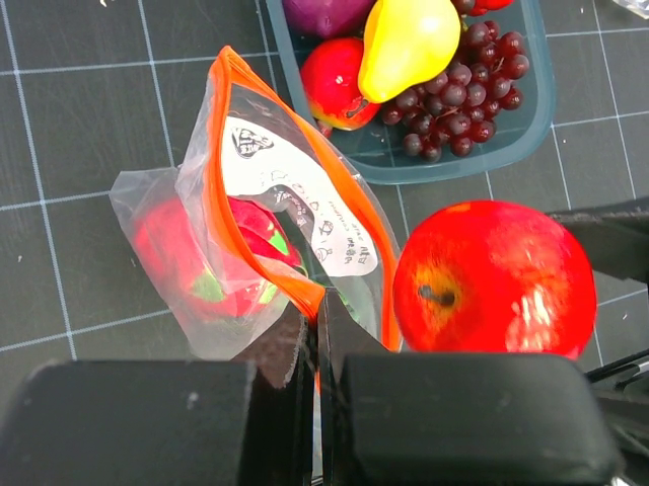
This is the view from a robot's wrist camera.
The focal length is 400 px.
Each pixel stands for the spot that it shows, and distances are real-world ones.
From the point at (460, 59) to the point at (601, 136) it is 0.24 meters.
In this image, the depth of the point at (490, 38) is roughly 0.36 meters.
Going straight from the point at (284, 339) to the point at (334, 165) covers 0.09 meters.
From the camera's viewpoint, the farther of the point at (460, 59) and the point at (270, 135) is the point at (460, 59).
